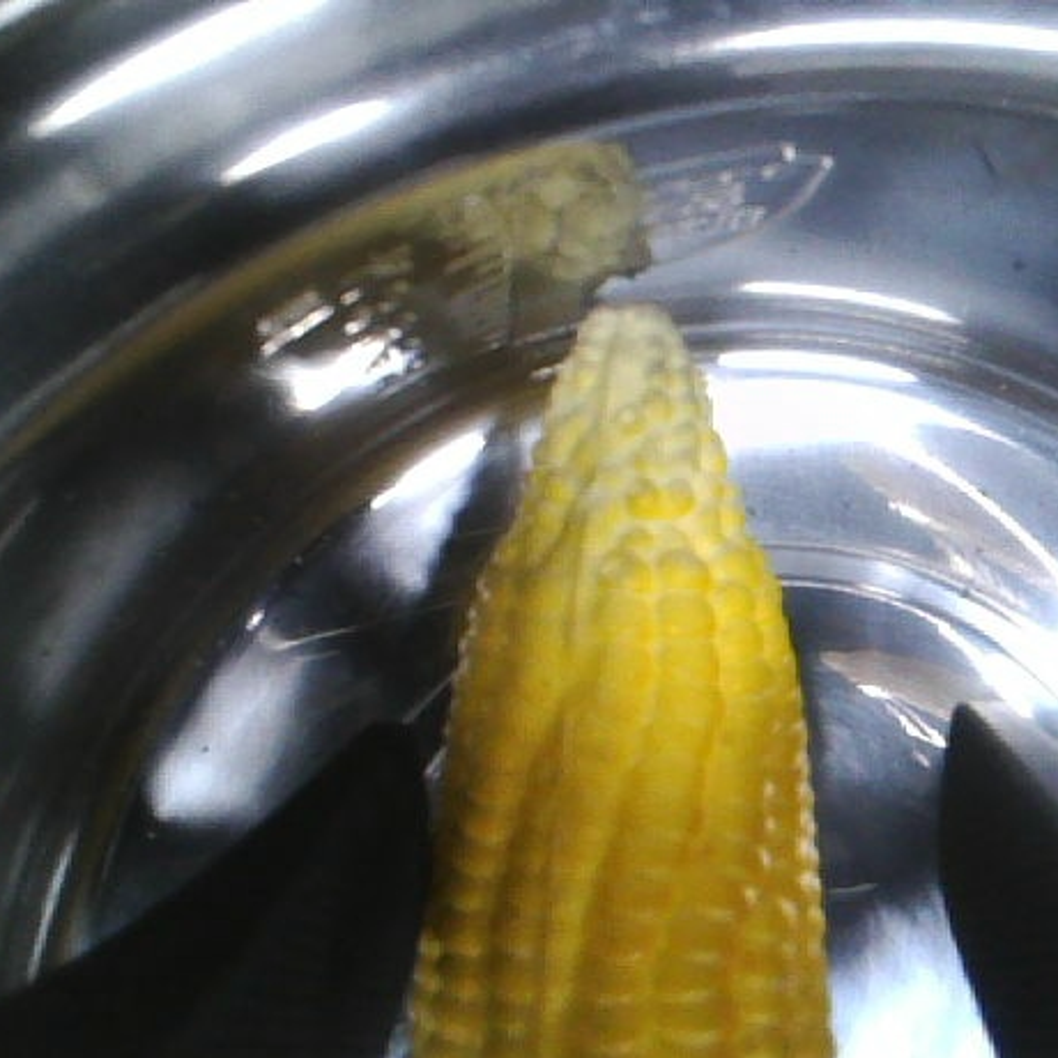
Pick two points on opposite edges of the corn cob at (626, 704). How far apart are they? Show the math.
True size ≈ 3.4 cm
Edges: (454, 704), (801, 704)
Size in the image = 801 − 454 = 347 px
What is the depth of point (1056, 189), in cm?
11.7
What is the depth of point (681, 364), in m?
0.116
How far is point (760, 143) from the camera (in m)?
0.111
